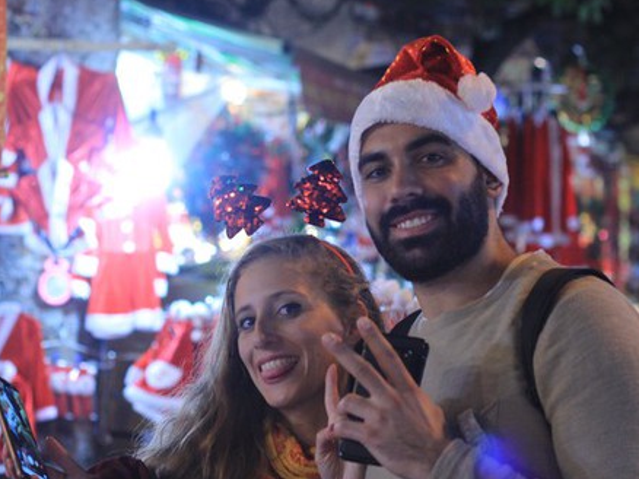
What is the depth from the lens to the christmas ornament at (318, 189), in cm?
399.4
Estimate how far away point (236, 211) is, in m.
4.176
